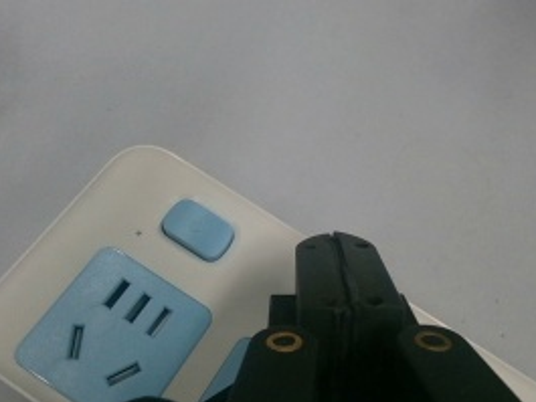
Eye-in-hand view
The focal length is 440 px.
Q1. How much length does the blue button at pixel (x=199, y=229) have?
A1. 1.9 cm.

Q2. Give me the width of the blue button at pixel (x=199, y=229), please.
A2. 1.2 cm.

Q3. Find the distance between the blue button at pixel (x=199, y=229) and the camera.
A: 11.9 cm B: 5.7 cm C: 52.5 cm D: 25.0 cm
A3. A

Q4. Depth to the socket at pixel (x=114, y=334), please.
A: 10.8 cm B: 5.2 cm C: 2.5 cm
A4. A

